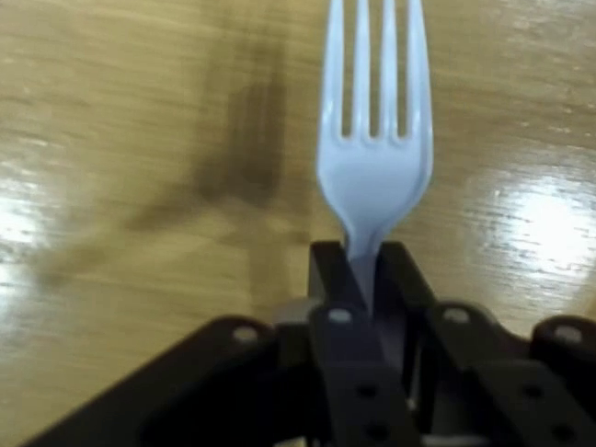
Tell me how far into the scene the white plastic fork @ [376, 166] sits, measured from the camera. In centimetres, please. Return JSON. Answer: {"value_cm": 16.4}
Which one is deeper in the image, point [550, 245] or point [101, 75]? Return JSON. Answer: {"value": "point [550, 245]"}
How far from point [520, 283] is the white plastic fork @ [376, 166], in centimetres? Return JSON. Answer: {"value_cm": 7.4}
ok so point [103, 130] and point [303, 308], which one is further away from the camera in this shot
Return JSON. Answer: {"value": "point [103, 130]"}
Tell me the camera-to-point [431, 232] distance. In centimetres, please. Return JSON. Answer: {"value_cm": 20.2}
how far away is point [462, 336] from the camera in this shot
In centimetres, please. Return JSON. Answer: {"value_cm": 12.5}
